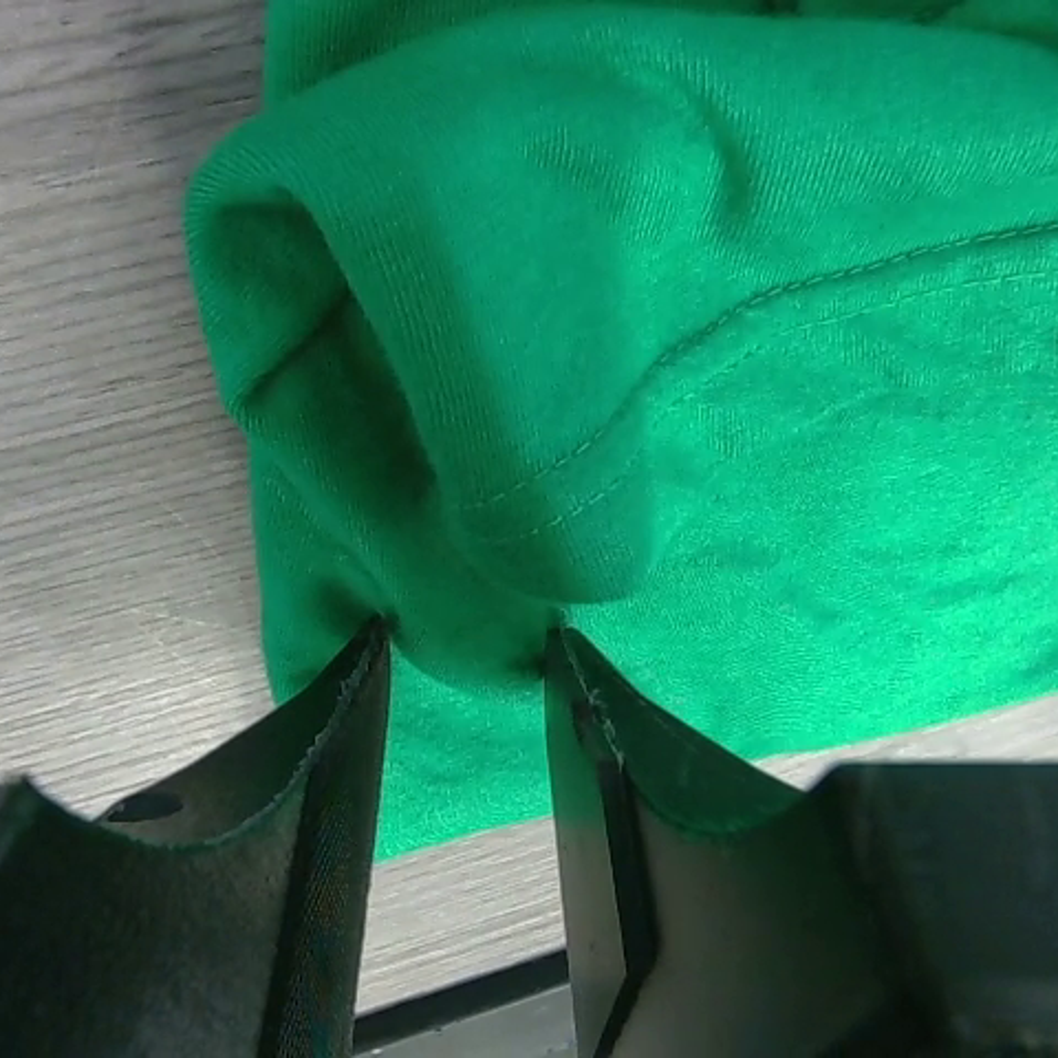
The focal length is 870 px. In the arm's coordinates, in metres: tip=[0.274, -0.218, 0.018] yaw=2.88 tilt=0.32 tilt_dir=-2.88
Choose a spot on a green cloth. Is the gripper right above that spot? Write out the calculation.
Green cloth: pixel (726, 336)
Spot straight below the gripper: (472, 639)
Offset right in the image ≈ 0.039 m
Offset up in the image ≈ 0.052 m
Image right, in the arm's axes = (cos(yaw), sin(yaw)) = (cos(2.88), sin(2.88)) = (-0.966, 0.259)
Image up, in the arm's axes = (-sin(yaw), cos(yaw)) = (-0.259, -0.966)
Move = offset right × image right + offset up × image up = 0.039 × (-0.966, 0.259) + 0.052 × (-0.259, -0.966) = (-0.051, -0.040) m
New position = tip + move = (0.274, -0.218) + (-0.051, -0.040) = (0.223, -0.258) m
Length of the move = √((-0.051)² + (-0.040)²) = 0.065 m
Lined up (within 0.02 m)? 0.065 ≥ 0.02, so no
